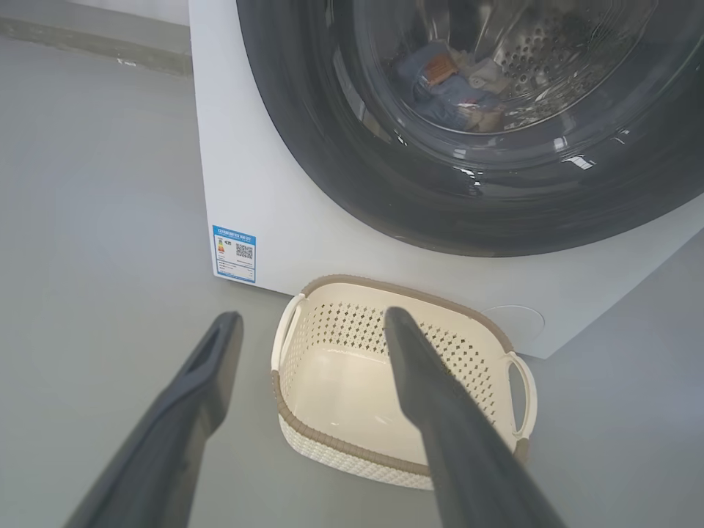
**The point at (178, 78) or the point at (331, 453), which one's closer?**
point at (331, 453)

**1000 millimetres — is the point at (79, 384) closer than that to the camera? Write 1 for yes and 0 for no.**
1

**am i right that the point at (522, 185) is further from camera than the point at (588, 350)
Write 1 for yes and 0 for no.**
0

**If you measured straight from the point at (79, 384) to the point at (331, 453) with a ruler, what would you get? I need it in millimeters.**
345

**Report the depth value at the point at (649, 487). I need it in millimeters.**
511

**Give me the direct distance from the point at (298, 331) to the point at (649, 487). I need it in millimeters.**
530

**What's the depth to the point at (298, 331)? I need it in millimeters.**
465

